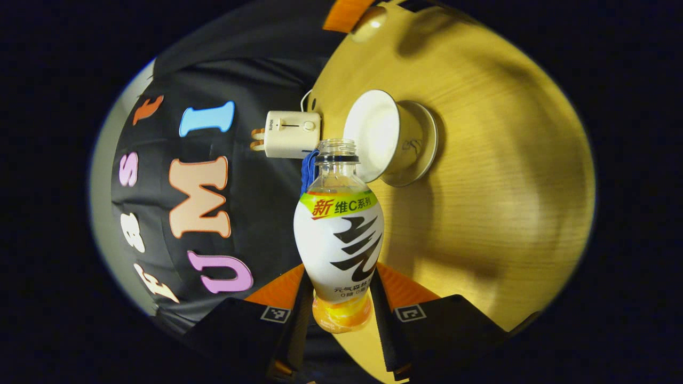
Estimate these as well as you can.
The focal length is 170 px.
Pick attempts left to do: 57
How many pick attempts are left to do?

There are 57 pick attempts left to do.

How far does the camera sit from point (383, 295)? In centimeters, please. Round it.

9 centimeters

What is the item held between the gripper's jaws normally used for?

It is normally used for holding a drink.

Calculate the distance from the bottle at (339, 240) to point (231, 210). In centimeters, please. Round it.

68 centimeters

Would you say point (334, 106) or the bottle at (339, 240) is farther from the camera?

point (334, 106)

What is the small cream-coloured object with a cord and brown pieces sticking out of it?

A toy-like toaster

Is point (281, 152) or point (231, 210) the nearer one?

point (281, 152)

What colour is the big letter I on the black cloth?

The letter I is light blue.

